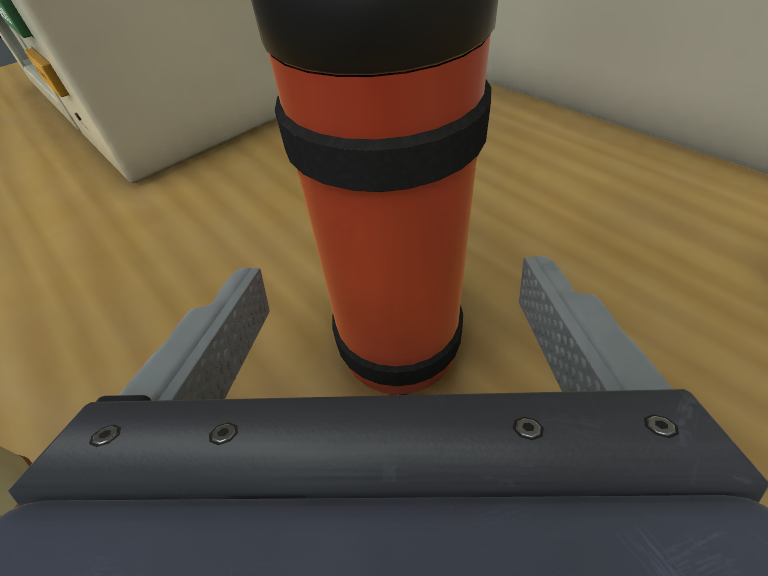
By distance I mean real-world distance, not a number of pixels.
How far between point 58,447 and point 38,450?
211mm

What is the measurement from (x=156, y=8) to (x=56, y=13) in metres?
0.068

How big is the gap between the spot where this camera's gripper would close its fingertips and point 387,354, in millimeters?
53

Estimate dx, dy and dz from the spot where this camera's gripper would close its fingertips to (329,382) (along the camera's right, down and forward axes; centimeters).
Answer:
(-3.4, 5.5, 7.8)

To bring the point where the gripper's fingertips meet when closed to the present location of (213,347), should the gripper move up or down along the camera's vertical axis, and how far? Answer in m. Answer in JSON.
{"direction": "down", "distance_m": 0.018}

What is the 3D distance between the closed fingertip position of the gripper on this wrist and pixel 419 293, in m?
0.015

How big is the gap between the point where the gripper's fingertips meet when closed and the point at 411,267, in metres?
0.011

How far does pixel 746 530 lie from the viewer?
0.051 meters

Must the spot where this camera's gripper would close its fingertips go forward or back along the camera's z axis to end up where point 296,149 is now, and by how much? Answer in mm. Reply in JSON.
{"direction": "back", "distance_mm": 31}

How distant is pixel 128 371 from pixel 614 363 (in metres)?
0.263

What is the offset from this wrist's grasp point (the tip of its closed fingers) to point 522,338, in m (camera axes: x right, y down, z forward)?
(0.080, 0.031, 0.089)

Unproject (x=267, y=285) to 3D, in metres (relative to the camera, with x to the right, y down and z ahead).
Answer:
(-0.081, -0.002, 0.295)

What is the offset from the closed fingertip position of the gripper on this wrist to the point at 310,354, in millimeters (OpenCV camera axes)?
(-47, 41, 91)

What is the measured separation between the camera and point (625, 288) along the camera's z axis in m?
0.273

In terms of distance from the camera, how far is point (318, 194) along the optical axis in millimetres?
145

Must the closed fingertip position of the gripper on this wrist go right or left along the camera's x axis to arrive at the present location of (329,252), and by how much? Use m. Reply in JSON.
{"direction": "left", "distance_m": 0.024}

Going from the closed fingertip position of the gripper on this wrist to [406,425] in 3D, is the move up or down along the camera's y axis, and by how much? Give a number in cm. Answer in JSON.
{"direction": "down", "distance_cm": 2.4}

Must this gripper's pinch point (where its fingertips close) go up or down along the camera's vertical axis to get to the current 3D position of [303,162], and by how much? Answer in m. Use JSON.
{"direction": "up", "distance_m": 0.039}

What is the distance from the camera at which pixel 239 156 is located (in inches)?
16.22

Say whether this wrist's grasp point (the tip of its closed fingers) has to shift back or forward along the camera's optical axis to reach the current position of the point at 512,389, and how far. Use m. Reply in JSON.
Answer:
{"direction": "forward", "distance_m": 0.068}
